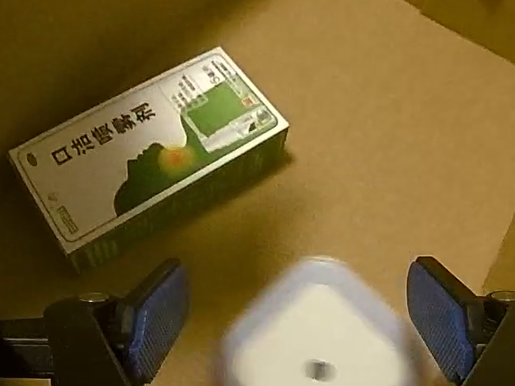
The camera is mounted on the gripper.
Pulling the green-and-white medicine box at (165, 148) to centre it in the picture: is the trailing edge its left or right side?
Left.
Which border of the frame, left or right, lies nearest the green-and-white medicine box at (165, 148)?
Left.
